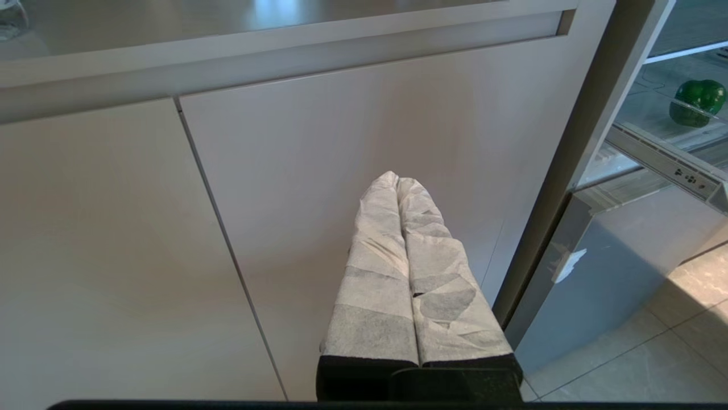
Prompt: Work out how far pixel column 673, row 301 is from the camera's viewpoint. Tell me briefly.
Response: Depth: 1360 millimeters.

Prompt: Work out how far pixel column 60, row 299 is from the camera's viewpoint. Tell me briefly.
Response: Depth: 391 millimeters.

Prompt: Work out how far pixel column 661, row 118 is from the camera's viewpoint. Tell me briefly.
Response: Depth: 677 millimeters.

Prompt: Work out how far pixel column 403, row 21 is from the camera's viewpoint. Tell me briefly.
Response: Depth: 355 millimeters.

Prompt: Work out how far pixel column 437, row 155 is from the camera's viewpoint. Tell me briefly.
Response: Depth: 497 millimeters.

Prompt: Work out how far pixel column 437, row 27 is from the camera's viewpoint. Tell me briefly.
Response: Depth: 371 millimeters.

